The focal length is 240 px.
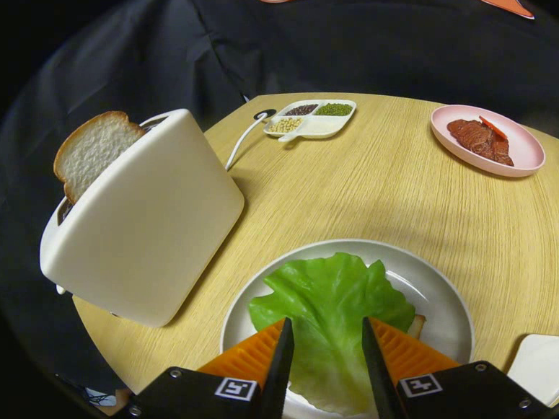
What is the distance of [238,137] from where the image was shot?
0.48 meters

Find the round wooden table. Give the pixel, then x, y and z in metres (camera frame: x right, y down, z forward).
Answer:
(507, 246), at (0.230, 0.039, 0.155)

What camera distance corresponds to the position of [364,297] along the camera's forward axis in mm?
145

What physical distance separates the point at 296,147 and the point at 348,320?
319 millimetres

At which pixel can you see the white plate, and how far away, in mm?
[442, 296], 139 mm

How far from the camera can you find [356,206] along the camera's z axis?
258mm

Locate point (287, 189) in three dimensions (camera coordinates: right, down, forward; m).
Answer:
(0.010, -0.031, 0.316)

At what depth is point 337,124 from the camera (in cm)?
37.2

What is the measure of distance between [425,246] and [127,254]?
0.27 meters

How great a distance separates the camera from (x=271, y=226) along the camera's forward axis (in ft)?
0.91

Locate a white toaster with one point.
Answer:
(146,224)

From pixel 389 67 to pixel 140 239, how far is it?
678mm

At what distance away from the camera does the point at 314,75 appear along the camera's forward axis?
0.67 meters

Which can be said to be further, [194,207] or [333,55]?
[333,55]

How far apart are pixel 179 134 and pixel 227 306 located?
19.2 centimetres

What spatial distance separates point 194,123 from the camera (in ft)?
0.68

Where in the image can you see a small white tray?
(547, 365)

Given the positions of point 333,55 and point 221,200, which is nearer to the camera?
point 221,200

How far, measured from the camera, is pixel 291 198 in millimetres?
300

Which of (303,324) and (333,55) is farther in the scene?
(333,55)

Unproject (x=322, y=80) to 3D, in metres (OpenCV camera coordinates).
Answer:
(0.117, -0.492, 0.665)
